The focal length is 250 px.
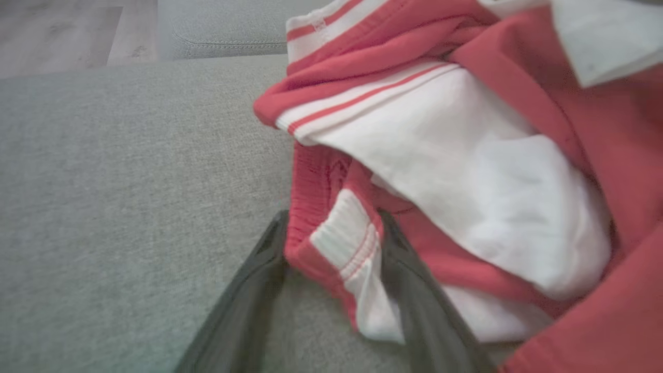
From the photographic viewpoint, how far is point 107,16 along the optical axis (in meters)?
1.168

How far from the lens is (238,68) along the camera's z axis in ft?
0.612

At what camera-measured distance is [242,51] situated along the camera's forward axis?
1.210ft

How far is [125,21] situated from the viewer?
113.5 cm
